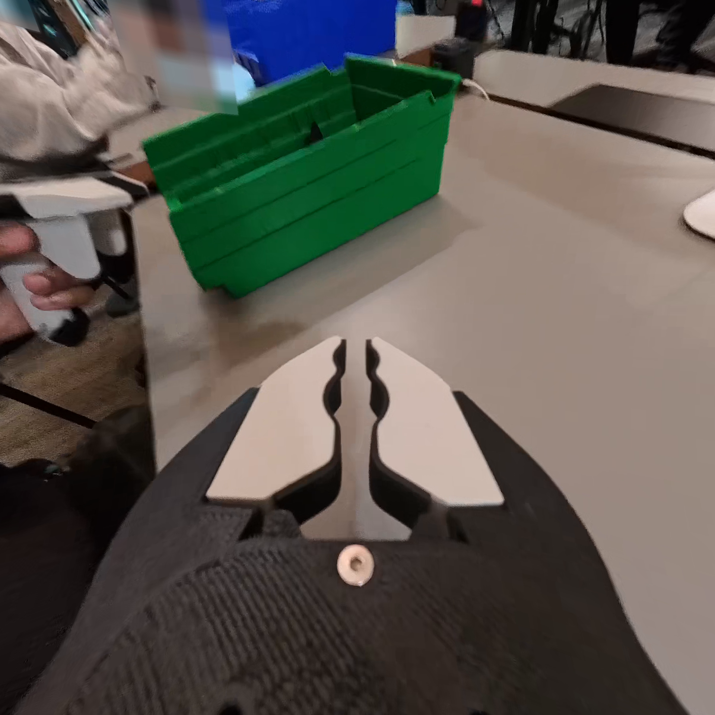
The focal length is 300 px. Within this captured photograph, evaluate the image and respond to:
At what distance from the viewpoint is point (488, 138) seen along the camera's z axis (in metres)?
0.407

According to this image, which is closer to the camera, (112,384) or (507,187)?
(507,187)

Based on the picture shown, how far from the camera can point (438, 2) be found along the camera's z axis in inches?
75.08

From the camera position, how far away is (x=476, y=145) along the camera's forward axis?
15.86 inches

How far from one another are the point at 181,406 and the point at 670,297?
389 mm

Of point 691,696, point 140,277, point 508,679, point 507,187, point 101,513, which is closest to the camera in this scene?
point 508,679

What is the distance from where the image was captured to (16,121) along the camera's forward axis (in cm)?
59.2

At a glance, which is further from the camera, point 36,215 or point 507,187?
point 507,187

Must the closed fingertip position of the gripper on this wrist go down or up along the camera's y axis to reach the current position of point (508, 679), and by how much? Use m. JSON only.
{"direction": "down", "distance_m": 0.049}

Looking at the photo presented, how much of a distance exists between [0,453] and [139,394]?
57.2cm

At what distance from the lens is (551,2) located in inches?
61.20

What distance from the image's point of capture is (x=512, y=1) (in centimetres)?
279.1

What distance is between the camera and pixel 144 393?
1.215 metres

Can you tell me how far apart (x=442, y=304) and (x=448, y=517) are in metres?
0.219

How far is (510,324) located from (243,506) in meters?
0.232

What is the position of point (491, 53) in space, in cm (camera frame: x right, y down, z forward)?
(26.6, -60.2, 59.4)

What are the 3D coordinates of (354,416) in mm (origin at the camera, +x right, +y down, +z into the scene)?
(-2, 42, 217)

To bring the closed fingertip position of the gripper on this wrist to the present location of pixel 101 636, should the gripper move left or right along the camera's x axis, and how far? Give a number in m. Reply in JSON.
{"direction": "left", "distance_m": 0.038}

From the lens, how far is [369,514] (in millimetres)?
179

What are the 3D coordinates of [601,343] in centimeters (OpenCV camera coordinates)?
(17.3, -1.0, 21.3)

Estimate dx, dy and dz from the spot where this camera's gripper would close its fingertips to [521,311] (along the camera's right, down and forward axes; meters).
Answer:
(0.132, -0.030, 0.095)

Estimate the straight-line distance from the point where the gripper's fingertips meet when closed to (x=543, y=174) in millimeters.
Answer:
348

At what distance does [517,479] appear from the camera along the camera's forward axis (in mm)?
70

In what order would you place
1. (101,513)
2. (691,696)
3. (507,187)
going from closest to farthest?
1. (691,696)
2. (101,513)
3. (507,187)

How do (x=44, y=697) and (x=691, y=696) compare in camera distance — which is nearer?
(x=44, y=697)

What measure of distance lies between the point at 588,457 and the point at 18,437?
6.053 ft

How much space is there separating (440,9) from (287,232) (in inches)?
110.63
